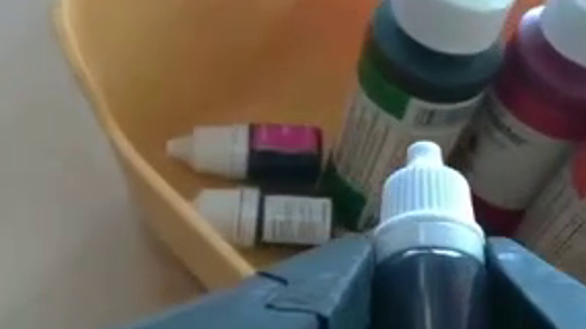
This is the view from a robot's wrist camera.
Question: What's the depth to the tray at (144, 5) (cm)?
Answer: about 18.1 centimeters

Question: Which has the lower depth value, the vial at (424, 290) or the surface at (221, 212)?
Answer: the vial at (424, 290)

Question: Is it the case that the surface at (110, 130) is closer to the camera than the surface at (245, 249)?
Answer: yep

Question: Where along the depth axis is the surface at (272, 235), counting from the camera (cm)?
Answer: about 19.9 centimeters

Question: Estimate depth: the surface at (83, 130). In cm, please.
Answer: about 23.0 centimeters

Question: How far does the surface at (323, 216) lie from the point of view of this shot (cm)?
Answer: about 20.1 centimeters

